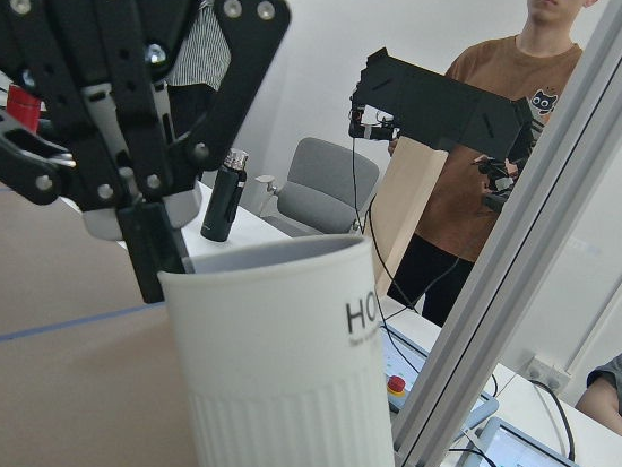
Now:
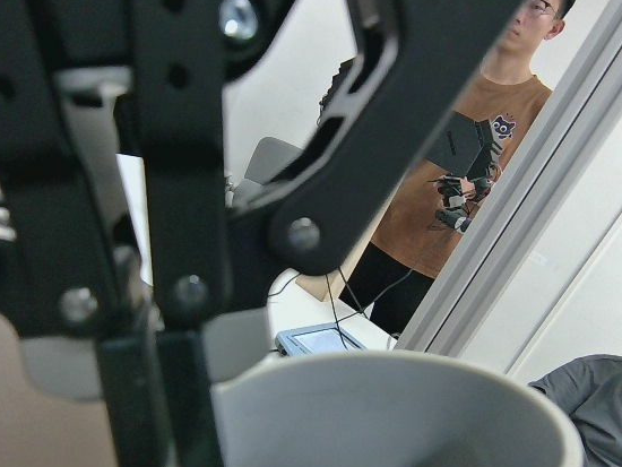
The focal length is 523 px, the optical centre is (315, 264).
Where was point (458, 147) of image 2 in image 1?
[495, 129]
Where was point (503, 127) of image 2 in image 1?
[544, 101]
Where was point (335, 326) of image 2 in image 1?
[382, 324]
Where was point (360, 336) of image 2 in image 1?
[409, 331]
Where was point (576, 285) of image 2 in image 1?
out of view
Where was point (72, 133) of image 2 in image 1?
on the gripper
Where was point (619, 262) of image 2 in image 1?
out of view
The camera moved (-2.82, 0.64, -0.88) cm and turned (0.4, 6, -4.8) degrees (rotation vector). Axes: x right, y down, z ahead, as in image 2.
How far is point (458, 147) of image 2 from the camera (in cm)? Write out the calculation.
Same point in image 1: (495, 129)
Lens distortion: small
Without the rotation = (495, 129) rotated by (-0.4, -6, 4.8) degrees = (446, 150)
Shift in x = 446 - 458 = -12 px
Pixels from centre = 446 - 315 = 131 px
Depth = (focal length × move right - pixels from centre × move ahead) / shift = (523 × (-2.82) - 131 × (-0.88)) / (-12) = (-1474.86 - (-115.28)) / (-12) = -1359.58 / (-12) = 113.3 cm
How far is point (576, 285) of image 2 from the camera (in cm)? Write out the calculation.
Same point in image 1: out of view, so can't triangulate
Depth ≈ 221.9 cm
